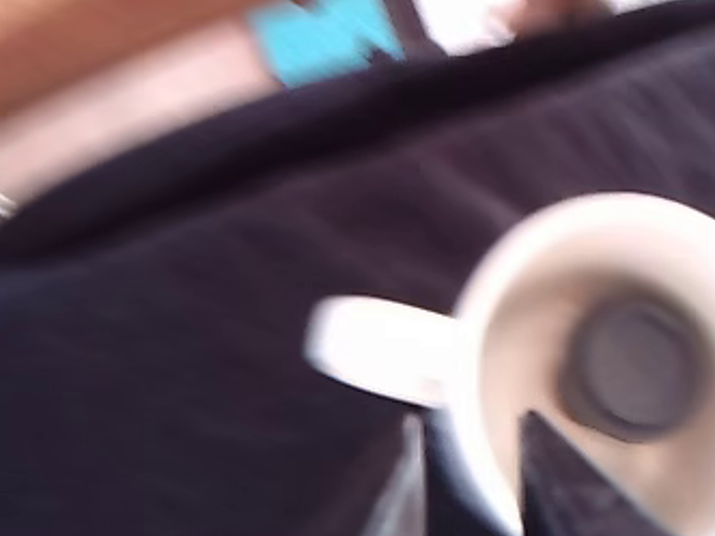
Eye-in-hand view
<question>closer one? point [76, 341] / point [216, 80]</question>
<answer>point [76, 341]</answer>
<question>Point [52, 29] vs the grey coffee capsule located at [634, 364]: is the first one nearer the camera? Reply YES or NO.</question>
<answer>NO.</answer>
<question>Work out whether point [694, 16] or point [63, 270] is the more distant one.</question>
<answer>point [694, 16]</answer>
